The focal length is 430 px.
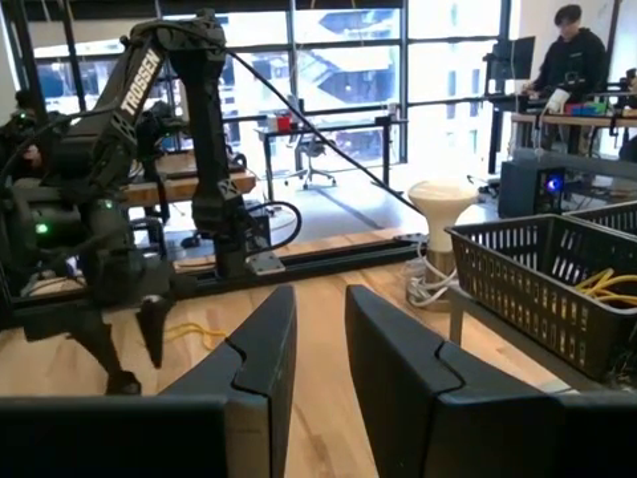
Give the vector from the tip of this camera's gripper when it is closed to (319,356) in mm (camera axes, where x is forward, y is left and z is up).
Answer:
(416, 3, -124)

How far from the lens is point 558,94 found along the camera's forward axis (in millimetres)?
3442

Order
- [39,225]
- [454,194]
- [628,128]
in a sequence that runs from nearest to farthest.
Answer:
[39,225] → [454,194] → [628,128]

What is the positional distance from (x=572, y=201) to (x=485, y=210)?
2.094 ft

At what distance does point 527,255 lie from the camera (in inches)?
15.17

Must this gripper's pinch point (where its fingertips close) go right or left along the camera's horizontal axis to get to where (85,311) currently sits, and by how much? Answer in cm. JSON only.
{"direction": "left", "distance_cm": 24.1}

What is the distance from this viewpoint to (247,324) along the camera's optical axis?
0.081m

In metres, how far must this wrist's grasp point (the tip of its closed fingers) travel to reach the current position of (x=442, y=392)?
0.051

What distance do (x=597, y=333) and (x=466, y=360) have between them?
0.714ft

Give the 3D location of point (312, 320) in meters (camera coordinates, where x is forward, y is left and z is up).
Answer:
(0.611, 0.010, -0.114)

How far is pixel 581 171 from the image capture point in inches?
134.50

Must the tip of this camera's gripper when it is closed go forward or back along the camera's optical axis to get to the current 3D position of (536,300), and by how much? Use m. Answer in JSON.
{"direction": "forward", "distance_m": 0.172}

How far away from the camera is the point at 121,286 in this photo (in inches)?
17.04

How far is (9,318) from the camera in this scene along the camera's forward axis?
60.8cm

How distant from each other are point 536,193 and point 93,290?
350.0cm

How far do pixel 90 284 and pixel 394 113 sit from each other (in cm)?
460.5

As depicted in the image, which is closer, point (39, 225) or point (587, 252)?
point (587, 252)

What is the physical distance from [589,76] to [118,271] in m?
3.944

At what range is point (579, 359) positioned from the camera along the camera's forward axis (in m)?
0.262

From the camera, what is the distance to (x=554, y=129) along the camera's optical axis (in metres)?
3.582

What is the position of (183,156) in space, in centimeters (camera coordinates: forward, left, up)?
(184.1, 58.7, 36.1)

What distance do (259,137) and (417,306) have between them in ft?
12.844

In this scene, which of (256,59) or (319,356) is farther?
(256,59)

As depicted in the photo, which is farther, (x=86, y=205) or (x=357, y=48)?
(x=357, y=48)

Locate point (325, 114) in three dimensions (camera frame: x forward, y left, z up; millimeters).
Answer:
(4618, -69, 1322)

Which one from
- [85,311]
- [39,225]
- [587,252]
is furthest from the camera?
[85,311]

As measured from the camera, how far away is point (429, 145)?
190.75 inches
